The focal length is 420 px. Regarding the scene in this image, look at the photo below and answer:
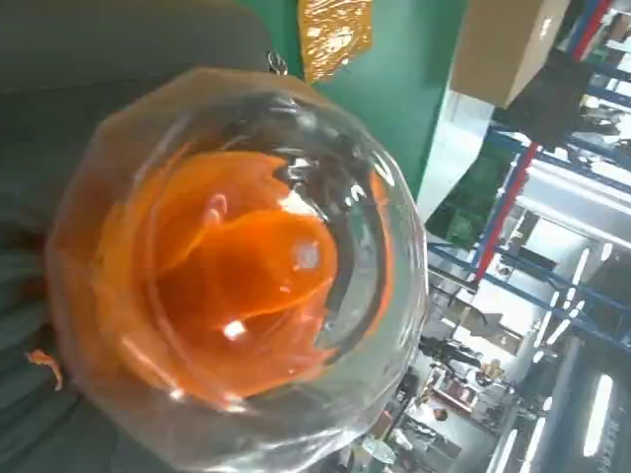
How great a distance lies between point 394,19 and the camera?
0.53 metres

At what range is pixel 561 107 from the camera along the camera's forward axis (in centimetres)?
158.8

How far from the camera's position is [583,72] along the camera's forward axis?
152.3 cm

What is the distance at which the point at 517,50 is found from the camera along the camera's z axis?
2.333ft

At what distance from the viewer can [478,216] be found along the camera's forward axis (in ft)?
8.51

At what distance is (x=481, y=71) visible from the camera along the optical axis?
0.77 m

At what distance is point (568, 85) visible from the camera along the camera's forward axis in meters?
1.56

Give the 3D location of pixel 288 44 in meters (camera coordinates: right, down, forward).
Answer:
(-0.025, -0.181, 0.400)

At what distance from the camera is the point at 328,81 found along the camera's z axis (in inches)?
18.42

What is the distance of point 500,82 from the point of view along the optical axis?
0.76 m
